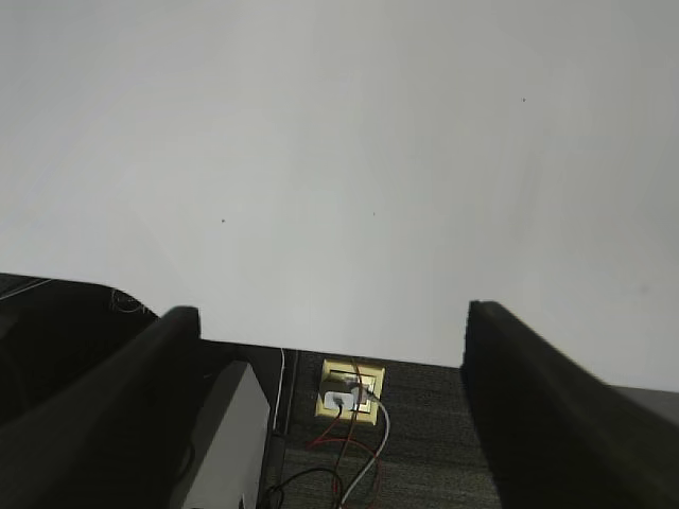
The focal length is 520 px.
**Question:** Depth ordering question: the spot at (410, 140) in front of the spot at (85, 408) relative to the camera? Yes or no?
**Answer:** No.

**Question:** Depth ordering question: the spot at (109, 415) in front of the spot at (511, 176) relative to the camera? Yes or no?
**Answer:** Yes.

**Question:** How far away from the viewer does the spot at (467, 247) sit? Report lengths in millimetres. No need to be exact. Write numbers in words.
**Answer:** Two hundred seventy-eight millimetres.

**Question:** I need to know if the spot at (380, 58) is closer than 140 millimetres to the camera. Yes or no?
**Answer:** No.

**Question:** Tell me the distance between the camera and the spot at (256, 103). Report lengths in millimetres. No need to be exact. Write numbers in words.
**Answer:** Two hundred seventy millimetres.

**Question:** distance from the spot at (256, 103) to the spot at (109, 415)? Report lengths in millimetres. No need to be exact. Write numbers in words.
**Answer:** Two hundred sixteen millimetres.

